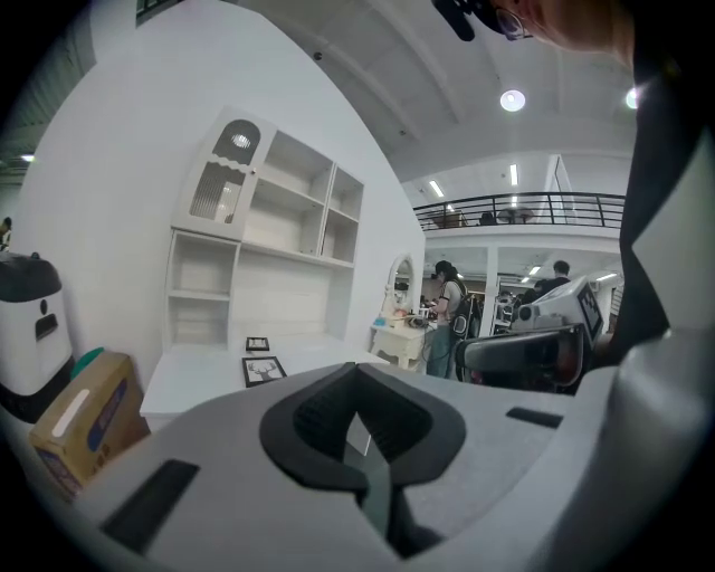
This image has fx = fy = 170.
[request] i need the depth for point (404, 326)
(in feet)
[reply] 5.6
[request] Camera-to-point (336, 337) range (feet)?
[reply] 3.8
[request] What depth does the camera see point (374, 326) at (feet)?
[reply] 5.5
